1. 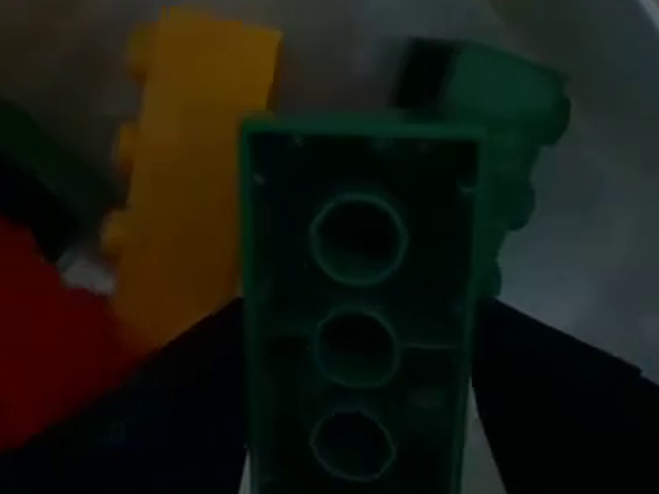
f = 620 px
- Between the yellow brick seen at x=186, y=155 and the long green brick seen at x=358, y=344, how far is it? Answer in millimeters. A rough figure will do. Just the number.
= 42
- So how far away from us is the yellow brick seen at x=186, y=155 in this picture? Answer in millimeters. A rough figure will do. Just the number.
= 102
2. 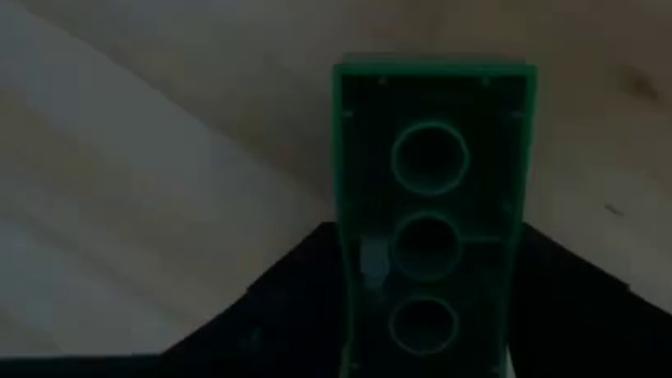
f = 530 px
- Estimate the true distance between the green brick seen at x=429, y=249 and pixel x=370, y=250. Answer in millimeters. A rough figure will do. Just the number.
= 10
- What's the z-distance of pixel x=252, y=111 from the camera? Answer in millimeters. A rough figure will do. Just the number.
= 129
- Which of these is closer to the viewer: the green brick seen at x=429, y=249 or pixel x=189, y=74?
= green brick seen at x=429, y=249
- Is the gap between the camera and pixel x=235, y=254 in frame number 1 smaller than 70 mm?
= no
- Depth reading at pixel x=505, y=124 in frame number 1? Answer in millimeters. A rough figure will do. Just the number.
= 106
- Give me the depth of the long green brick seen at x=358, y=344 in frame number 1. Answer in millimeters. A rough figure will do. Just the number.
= 94
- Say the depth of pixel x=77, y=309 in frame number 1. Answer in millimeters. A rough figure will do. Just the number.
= 101
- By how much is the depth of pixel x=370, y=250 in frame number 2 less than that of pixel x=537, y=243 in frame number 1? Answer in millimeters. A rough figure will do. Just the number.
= 48
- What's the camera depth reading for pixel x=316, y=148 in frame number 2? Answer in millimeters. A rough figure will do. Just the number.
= 130
